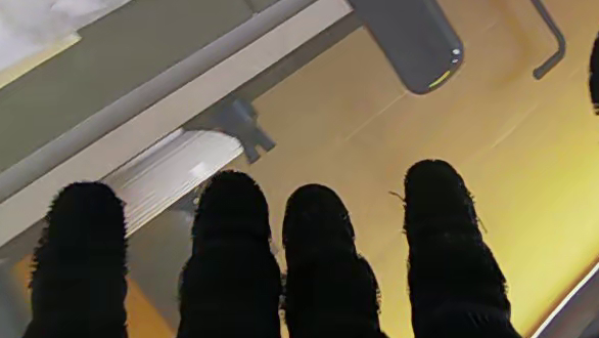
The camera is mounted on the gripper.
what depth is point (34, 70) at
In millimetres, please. 458
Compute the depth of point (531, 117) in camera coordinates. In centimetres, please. 58.9
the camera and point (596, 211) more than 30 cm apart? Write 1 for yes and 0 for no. 1
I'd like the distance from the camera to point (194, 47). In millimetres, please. 496
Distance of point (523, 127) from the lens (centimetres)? 58.5
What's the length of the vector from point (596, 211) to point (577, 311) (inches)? 4.3
